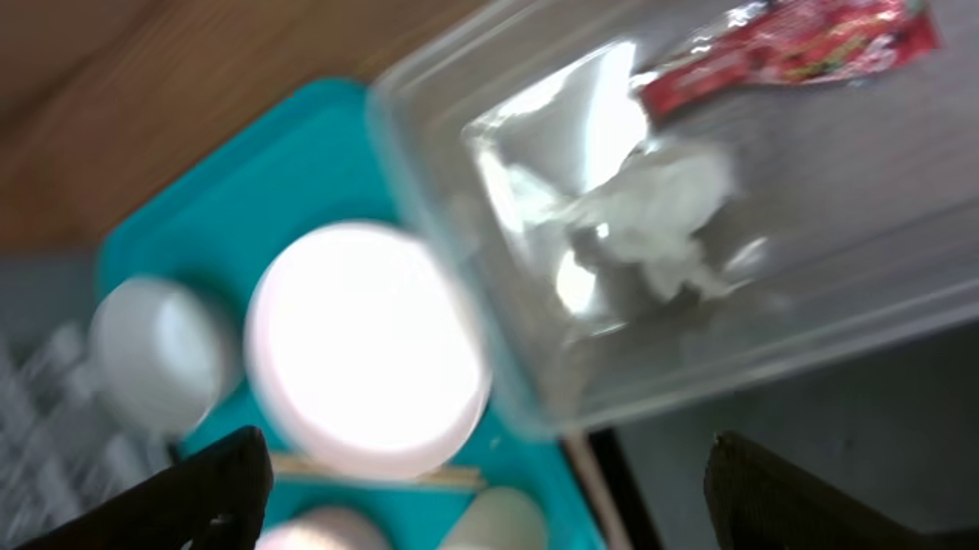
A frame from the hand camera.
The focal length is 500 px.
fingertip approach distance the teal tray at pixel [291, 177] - 11.1 inches
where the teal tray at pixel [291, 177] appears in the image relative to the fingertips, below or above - above
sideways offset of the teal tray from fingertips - 5.6 inches left
